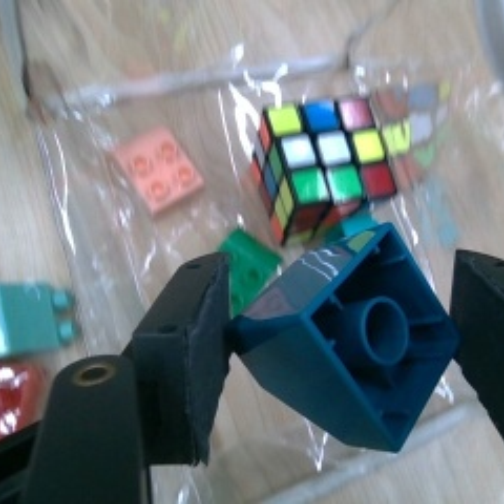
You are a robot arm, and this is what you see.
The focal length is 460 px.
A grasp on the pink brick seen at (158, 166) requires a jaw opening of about 31 mm.
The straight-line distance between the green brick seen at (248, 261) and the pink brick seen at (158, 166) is 68 mm.
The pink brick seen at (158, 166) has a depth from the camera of 238 mm.
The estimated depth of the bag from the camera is 241 mm.
